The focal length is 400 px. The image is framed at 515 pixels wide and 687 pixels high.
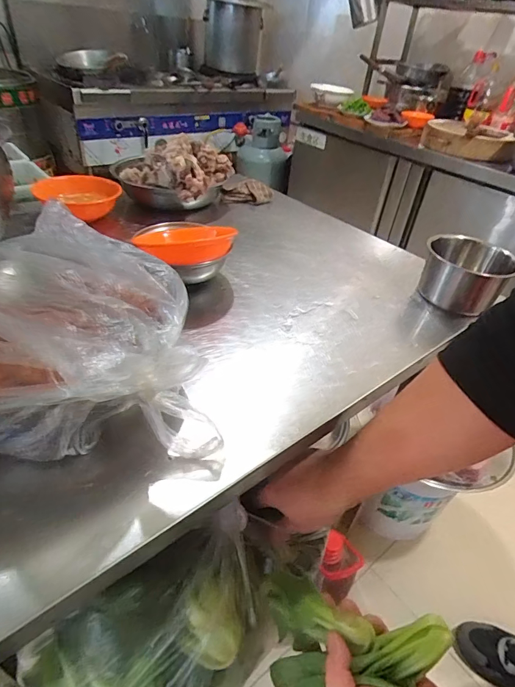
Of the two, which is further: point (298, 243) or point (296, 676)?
point (298, 243)

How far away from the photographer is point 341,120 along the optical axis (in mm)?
2194

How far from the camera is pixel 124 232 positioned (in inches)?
29.79

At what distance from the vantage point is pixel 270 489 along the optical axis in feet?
1.581

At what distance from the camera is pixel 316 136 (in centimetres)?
224.6

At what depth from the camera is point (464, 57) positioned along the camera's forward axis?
87.01 inches

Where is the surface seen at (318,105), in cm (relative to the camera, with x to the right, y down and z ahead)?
(34.3, -133.4, 225.4)

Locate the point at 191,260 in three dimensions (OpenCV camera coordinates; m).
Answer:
(-0.088, -0.111, 0.534)

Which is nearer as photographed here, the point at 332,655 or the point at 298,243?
the point at 332,655

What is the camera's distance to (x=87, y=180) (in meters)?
0.814

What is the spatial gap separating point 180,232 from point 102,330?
15.32 inches

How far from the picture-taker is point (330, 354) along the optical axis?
0.511 m

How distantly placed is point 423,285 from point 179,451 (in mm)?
498

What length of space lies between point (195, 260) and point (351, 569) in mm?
658

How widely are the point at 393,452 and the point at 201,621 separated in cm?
26.0

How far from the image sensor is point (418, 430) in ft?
1.301

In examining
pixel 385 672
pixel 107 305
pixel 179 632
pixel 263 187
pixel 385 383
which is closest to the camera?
pixel 107 305

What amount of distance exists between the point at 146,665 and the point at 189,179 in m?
0.707

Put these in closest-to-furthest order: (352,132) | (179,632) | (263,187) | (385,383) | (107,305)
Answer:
(107,305) < (179,632) < (385,383) < (263,187) < (352,132)

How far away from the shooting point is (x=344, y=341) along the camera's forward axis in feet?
1.752

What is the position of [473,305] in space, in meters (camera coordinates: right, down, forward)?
(0.332, -0.059, 0.619)

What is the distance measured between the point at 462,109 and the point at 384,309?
2.040 meters

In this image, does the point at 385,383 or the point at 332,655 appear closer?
the point at 332,655
